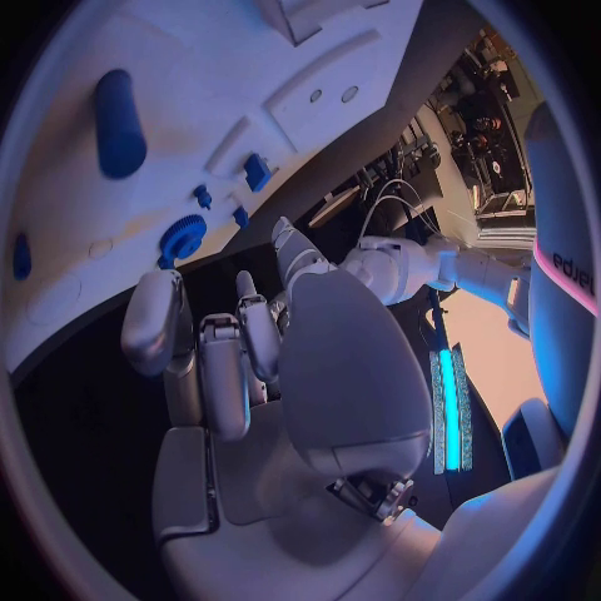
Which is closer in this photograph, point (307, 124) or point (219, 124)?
point (219, 124)

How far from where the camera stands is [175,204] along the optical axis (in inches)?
5.09

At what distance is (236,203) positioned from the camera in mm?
222

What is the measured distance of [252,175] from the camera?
14.4cm

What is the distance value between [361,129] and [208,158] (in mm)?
267

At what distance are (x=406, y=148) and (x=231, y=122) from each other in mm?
1420

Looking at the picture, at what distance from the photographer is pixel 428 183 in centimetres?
99.3

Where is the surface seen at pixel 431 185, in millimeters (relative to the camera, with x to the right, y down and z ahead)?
(1102, -745, 989)

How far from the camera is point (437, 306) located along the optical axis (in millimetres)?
567

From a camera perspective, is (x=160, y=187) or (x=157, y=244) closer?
(x=160, y=187)

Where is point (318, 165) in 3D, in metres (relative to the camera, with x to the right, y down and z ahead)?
(0.046, -0.211, 0.290)

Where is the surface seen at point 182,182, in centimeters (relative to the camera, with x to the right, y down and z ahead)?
(-9.7, -8.1, 11.3)

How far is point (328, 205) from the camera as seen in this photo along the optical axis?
1.480 m

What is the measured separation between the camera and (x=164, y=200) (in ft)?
0.369

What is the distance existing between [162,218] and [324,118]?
0.632 ft

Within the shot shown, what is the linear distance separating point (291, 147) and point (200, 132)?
12.2 cm

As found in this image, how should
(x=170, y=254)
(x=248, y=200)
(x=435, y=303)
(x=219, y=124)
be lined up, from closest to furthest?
(x=219, y=124) → (x=170, y=254) → (x=248, y=200) → (x=435, y=303)

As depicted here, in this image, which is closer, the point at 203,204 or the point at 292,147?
the point at 203,204

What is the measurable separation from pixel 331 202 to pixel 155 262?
5.077 ft

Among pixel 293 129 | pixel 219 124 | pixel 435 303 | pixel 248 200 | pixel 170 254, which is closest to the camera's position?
pixel 219 124

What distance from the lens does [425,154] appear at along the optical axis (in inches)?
36.75

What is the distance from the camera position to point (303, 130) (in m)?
0.152

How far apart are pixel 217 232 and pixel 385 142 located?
485 mm
